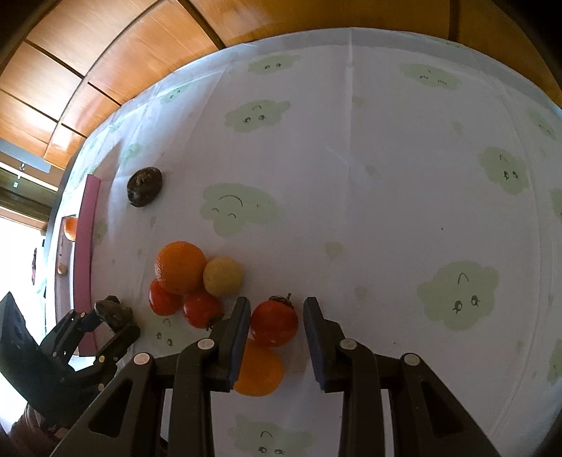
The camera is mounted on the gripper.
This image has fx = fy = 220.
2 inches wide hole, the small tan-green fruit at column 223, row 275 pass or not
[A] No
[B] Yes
B

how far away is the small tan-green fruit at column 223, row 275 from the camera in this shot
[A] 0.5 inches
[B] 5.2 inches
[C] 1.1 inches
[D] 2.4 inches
B

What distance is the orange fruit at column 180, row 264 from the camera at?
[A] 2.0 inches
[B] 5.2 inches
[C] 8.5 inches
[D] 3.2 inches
B

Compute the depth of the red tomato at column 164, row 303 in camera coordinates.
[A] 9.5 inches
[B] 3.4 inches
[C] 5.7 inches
C

